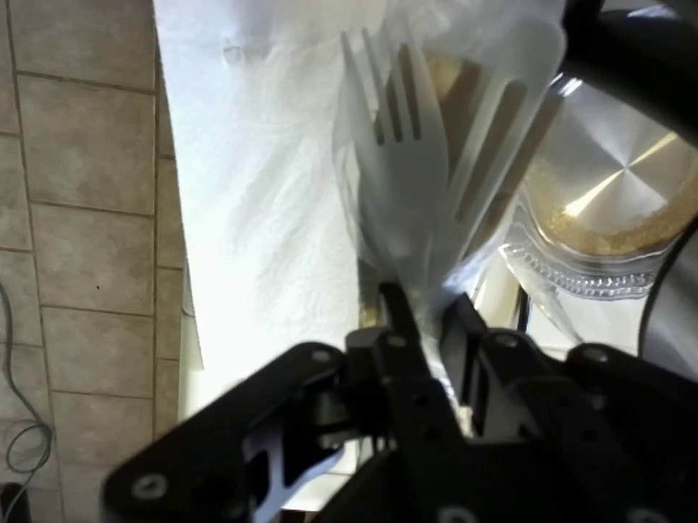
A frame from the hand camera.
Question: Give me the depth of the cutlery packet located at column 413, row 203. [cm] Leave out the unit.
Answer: 16.5

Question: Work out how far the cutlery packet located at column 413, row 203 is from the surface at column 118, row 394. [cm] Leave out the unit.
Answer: 163.4

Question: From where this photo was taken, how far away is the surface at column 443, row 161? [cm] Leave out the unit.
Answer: 16.2

